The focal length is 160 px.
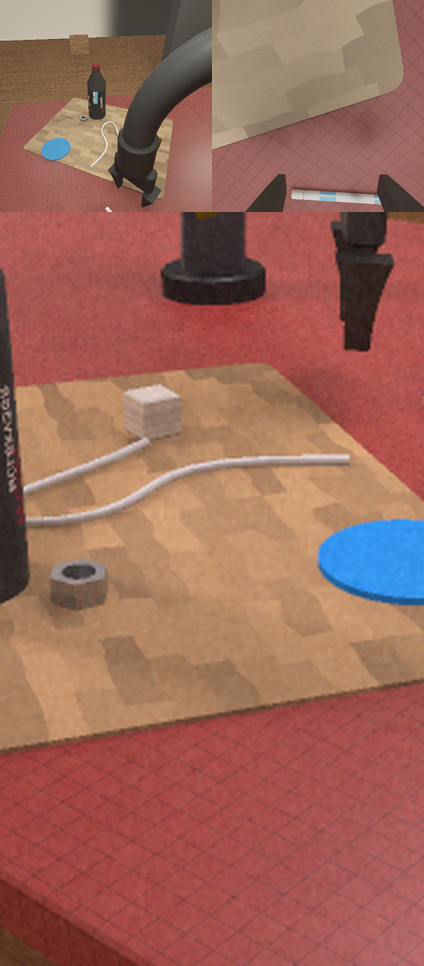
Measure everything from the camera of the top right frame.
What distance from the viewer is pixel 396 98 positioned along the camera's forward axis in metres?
0.131

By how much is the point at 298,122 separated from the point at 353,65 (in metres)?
0.065

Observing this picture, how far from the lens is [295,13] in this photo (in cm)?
10.7

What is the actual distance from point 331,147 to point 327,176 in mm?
34

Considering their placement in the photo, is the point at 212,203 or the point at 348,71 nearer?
the point at 348,71

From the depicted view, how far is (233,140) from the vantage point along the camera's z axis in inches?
5.45

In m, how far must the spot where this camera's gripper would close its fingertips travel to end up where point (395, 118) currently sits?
0.077

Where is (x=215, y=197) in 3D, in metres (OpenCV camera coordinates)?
(-0.107, 0.096, 0.163)

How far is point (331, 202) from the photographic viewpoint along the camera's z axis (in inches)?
6.61

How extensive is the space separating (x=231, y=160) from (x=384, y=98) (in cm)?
15.0

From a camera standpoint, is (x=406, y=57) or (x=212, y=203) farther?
(x=212, y=203)

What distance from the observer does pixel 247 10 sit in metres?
0.106

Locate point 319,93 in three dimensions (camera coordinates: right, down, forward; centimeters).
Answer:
(0.1, -1.0, 12.6)

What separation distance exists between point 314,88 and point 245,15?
69 mm

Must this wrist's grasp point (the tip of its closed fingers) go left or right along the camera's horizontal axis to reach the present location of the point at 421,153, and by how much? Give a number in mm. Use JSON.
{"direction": "right", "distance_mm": 89}

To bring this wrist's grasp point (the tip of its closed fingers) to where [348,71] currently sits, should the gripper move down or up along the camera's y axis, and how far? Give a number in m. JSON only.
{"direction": "up", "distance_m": 0.080}

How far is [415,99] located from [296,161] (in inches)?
4.72

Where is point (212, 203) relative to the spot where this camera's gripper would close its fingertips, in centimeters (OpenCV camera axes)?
(-12.2, 5.1, 5.8)

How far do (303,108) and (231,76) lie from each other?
0.198 ft

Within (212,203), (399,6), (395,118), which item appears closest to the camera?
(399,6)

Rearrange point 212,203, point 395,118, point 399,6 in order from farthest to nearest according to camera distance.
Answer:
point 212,203 > point 395,118 > point 399,6

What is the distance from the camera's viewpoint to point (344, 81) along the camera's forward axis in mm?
123

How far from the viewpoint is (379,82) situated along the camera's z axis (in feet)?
0.405

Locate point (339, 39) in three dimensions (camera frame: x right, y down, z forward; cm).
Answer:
(1.6, -4.8, 11.3)

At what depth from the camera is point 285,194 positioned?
10.5 cm

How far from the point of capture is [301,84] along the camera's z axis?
4.85 inches
